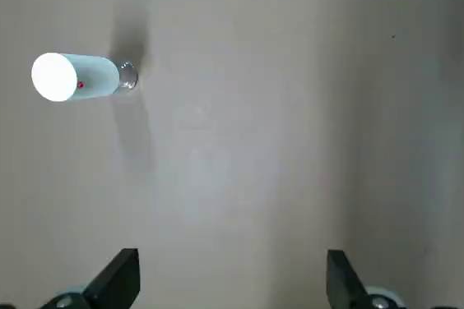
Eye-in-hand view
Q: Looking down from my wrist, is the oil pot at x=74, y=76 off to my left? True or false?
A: true
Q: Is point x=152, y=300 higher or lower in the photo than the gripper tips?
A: lower
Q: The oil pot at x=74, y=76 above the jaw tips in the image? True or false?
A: true
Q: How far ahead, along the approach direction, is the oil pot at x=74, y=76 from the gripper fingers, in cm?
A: roughly 24.4 cm
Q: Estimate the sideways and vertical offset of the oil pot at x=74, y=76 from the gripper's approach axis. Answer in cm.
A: left 21.3 cm / up 11.2 cm
